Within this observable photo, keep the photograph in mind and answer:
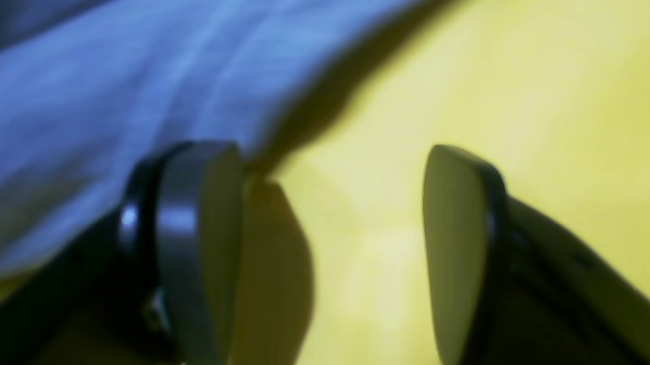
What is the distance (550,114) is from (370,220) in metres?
0.047

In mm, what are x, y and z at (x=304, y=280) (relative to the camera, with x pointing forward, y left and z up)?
(126, 5, -23)

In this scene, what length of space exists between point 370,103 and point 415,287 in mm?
46

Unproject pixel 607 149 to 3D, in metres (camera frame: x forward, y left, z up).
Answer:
(0.117, -0.061, 0.007)

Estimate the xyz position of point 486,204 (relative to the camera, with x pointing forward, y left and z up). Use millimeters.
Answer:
(80, -24, -3)

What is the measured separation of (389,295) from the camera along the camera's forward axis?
12.1cm

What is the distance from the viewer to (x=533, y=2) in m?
0.130

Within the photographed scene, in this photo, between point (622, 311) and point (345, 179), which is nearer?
point (622, 311)

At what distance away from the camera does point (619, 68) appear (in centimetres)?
12.1

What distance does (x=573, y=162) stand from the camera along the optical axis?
118 millimetres

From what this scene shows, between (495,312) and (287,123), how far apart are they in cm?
7.4

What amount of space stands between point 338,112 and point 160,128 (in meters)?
0.049

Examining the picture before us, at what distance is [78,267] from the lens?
0.078 meters

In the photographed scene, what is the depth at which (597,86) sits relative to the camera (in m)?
0.121

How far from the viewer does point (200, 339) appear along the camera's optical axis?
0.290 ft

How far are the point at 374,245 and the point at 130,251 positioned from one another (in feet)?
0.197

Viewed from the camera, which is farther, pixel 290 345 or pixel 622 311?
pixel 290 345

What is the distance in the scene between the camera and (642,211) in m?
0.112

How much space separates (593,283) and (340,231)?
0.065m

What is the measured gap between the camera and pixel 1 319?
6.8cm
